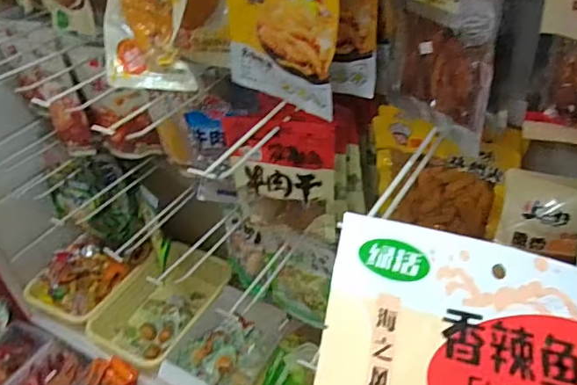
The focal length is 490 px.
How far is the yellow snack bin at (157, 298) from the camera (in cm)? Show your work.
Edge pixels: (202, 250), (113, 354)
Actual size ≈ 39.0 cm
Size in the image = √((202 - 113)² + (354 - 250)²) = 137 px
Distance from the camera = focal length × actual size / size in the image = 490 × 39.0 / 137 = 139.5 cm
